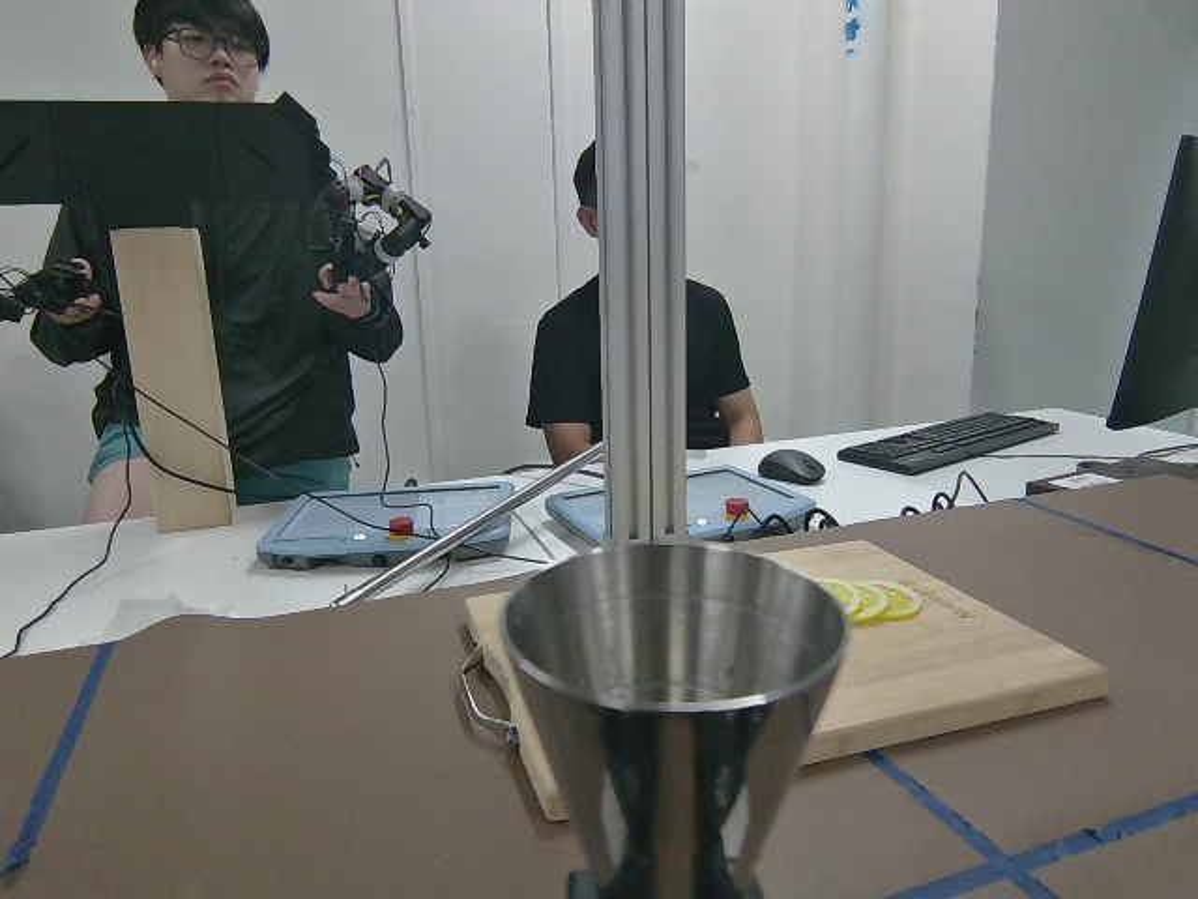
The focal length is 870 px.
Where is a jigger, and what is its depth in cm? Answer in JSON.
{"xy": [676, 663], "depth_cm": 16.3}
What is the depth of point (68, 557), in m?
1.09
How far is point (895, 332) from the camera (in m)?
2.69
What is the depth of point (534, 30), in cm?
245.1
